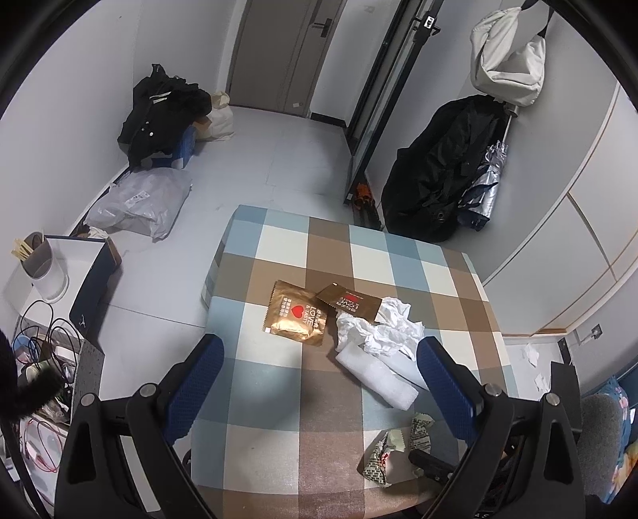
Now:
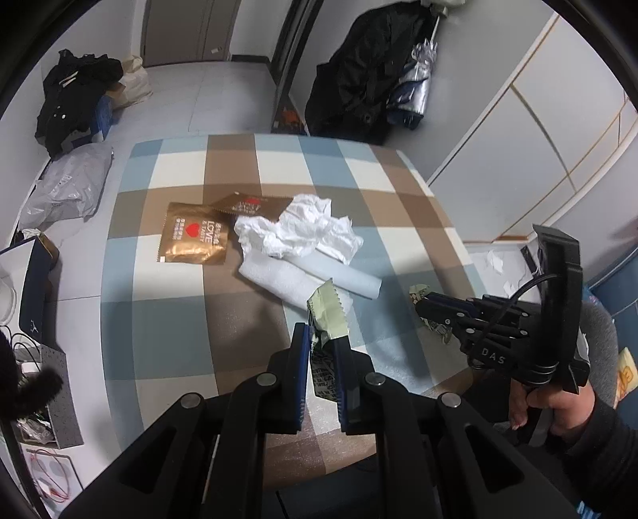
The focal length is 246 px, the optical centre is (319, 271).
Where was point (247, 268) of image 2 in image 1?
[343, 356]
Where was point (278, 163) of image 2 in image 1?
[368, 260]
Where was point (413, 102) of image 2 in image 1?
[482, 205]
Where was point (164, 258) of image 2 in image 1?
[269, 330]
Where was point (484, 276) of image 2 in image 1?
[518, 370]
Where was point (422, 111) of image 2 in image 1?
[488, 214]
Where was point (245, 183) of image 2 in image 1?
[341, 275]
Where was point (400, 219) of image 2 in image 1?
[459, 323]
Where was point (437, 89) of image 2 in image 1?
[503, 193]
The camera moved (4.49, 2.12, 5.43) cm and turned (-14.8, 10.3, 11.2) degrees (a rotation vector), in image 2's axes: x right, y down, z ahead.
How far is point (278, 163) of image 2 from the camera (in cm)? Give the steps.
Match in image 1: (368, 260)
Lens distortion: too large to triangulate
Depth by eye ≈ 27.3 cm
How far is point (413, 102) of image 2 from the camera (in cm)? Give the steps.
Match in image 1: (482, 205)
Lens distortion: too large to triangulate
Depth by eye ≈ 36.9 cm
